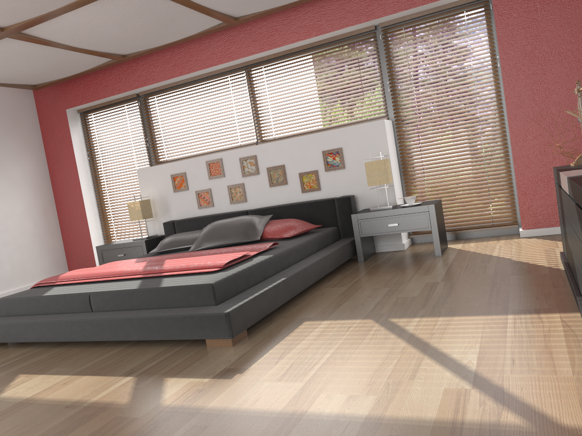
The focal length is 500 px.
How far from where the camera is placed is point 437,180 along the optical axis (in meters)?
4.74

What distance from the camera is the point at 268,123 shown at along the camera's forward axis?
5374 millimetres

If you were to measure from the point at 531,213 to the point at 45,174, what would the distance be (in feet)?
18.4

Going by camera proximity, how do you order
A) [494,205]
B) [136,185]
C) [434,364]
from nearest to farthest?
[434,364] → [494,205] → [136,185]

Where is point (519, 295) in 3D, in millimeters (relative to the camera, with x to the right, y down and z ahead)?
(1205, 410, 2660)

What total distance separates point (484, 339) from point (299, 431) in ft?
3.14

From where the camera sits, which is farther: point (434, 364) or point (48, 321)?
point (48, 321)

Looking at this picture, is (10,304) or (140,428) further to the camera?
(10,304)

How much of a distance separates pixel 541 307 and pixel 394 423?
125 cm

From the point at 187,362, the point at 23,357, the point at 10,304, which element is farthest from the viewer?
the point at 10,304

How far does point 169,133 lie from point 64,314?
124 inches

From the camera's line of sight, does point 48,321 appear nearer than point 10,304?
Yes

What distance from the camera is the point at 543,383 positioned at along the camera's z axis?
166cm

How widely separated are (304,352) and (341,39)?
3.52m

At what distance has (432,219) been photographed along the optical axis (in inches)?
159

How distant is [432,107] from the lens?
15.3 ft

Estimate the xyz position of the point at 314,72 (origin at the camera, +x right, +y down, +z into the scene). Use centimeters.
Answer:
(23, -145, 502)

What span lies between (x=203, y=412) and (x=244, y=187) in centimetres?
350

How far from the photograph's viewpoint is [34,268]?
6.13 metres

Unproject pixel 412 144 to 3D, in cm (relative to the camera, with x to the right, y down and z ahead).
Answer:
(114, -69, 473)

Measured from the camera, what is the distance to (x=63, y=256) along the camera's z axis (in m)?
6.52

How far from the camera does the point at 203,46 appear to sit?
530cm

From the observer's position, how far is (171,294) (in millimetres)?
2862
